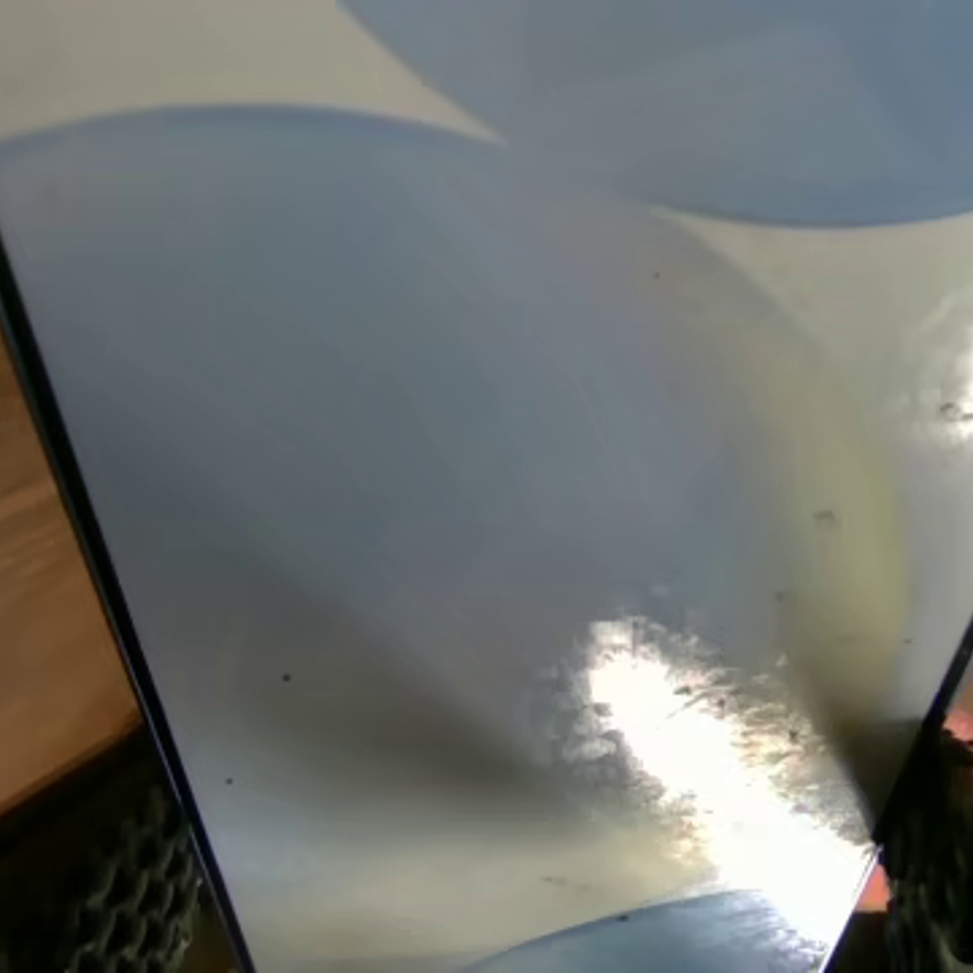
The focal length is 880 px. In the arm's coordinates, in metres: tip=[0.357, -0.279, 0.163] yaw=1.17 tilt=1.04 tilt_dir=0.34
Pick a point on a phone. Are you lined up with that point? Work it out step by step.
Phone: at (571, 320)
Spot straight below the gripper: (501, 798)
Error right in the picture: about 0.024 m
Error up in the picture: about 0.048 m
Picture right, in the arm's axes = (cos(yaw), sin(yaw)) = (cos(1.17), sin(1.17)) = (0.390, 0.921)
Picture up, in the arm's axes = (-sin(yaw), cos(yaw)) = (-0.921, 0.390)
Move = error right * picture right + error up * picture up = 0.024 * (0.390, 0.921) + 0.048 * (-0.921, 0.390) = (-0.035, 0.041) m
Goal = tip + move = (0.357, -0.279) + (-0.035, 0.041) = (0.322, -0.238) m
Distance to move = sqrt((-0.035)^2 + 0.041^2) = 0.054 m
Lined up (within 0.02 m)? 0.054 >= 0.02, so no
